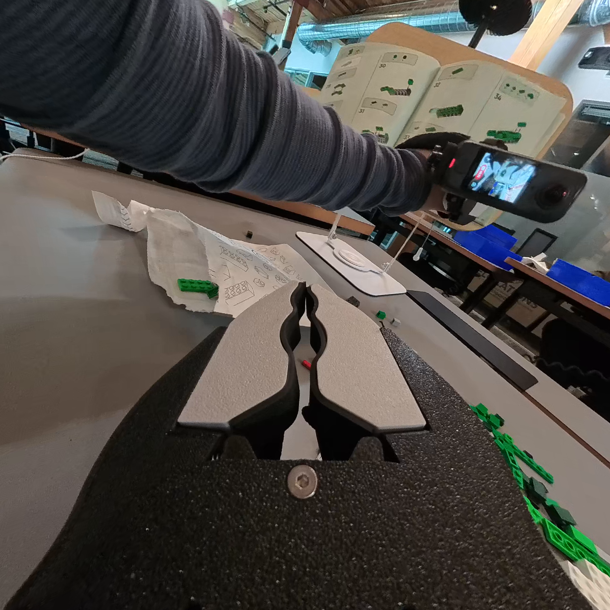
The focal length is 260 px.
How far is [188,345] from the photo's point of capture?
0.645 ft

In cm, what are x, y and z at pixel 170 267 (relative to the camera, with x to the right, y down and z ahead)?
(-12.8, -3.6, 24.2)

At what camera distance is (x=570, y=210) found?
111.89 inches

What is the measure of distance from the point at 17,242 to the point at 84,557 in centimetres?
27.6

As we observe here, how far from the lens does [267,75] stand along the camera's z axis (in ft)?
0.594

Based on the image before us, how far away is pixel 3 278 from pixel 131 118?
14.2cm

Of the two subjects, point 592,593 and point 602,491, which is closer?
point 592,593

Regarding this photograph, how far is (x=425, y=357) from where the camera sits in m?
0.339

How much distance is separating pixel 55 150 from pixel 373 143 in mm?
481

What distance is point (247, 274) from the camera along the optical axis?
22.7 centimetres

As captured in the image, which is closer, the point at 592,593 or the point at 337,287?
the point at 592,593

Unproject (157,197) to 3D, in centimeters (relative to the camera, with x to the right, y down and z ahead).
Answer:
(-22.8, -16.6, 39.7)

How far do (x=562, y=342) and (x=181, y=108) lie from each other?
184.9 cm

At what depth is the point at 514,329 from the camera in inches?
132.91

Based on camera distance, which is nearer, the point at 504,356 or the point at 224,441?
the point at 224,441

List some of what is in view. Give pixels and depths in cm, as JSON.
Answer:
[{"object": "green brick plate", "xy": [198, 287], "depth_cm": 23.1}, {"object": "booklet", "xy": [412, 92], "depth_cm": 40.8}, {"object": "striped sleeve", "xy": [231, 115], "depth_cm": 17.7}, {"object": "grey table", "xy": [82, 346], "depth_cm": 16.2}]

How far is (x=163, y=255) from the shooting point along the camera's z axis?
0.818ft

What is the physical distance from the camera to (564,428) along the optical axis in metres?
0.341
